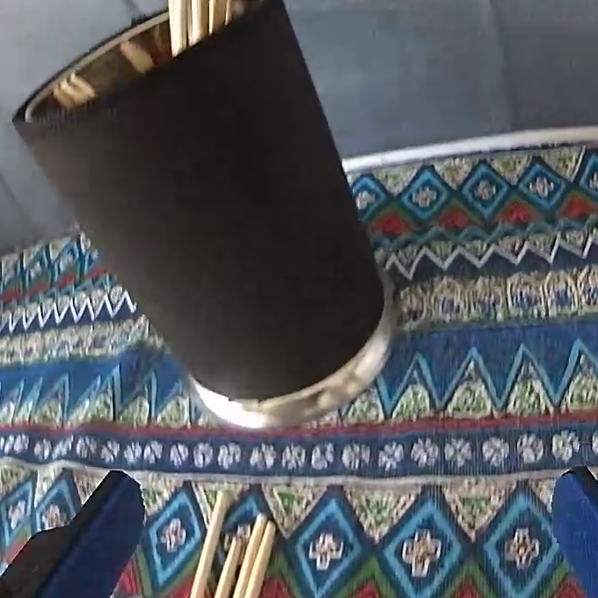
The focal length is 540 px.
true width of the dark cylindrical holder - 9.7 centimeters
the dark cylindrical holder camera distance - 15.8 centimeters
